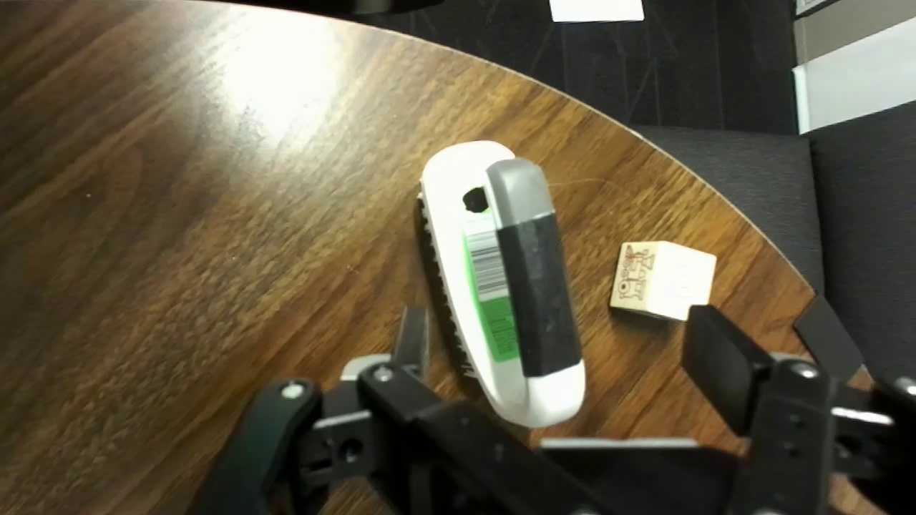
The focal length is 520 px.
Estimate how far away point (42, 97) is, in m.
0.177
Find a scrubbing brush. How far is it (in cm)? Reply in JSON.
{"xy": [523, 333], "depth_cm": 16.5}
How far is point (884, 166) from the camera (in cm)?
110.1
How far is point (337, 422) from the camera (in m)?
0.111
